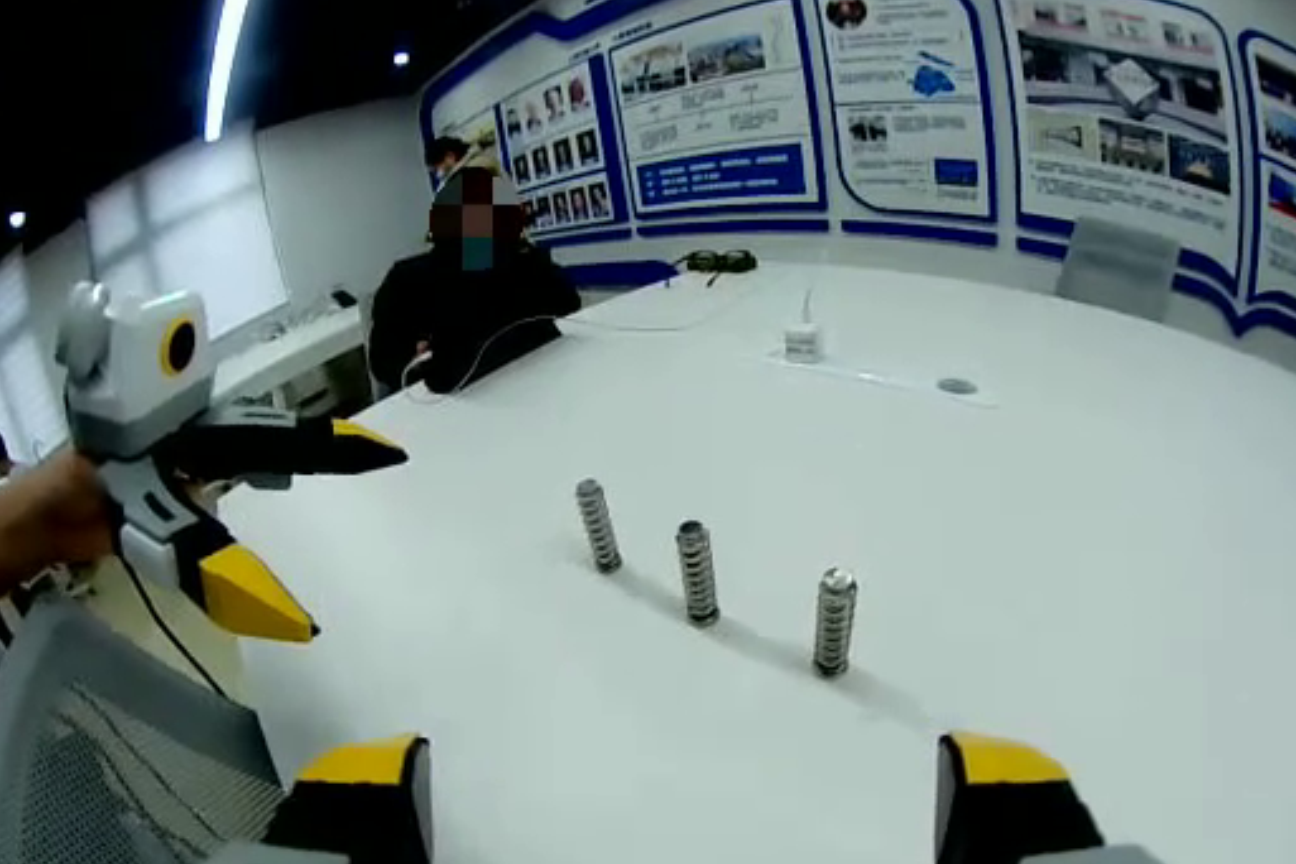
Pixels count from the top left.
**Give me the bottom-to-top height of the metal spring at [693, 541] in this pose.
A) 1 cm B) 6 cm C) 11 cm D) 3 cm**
B)

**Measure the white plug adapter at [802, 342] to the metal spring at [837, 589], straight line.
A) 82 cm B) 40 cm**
B)

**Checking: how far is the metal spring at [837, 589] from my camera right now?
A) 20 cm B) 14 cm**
A)

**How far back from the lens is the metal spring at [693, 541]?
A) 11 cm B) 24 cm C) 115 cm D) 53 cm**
B)

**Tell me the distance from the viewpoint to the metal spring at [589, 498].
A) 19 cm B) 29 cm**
B)

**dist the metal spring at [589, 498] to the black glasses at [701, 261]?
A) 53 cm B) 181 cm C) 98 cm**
C)

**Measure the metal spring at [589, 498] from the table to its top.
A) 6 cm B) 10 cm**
A)

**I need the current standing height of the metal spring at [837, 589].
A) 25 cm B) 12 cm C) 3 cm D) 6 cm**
D)

